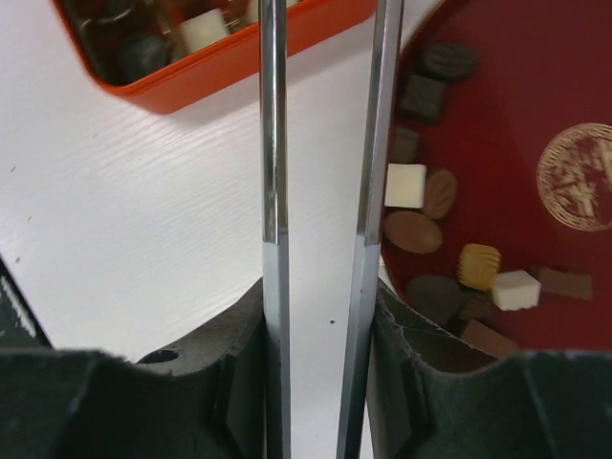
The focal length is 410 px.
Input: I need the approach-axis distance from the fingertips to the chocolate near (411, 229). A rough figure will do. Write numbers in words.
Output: Three inches
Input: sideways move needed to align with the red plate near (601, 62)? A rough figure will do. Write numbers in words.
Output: Seven inches to the right
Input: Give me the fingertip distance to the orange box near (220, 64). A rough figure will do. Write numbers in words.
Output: Six inches
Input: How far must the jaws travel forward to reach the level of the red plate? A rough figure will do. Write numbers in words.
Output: Seven inches
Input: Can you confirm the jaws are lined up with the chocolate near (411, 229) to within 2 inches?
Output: No
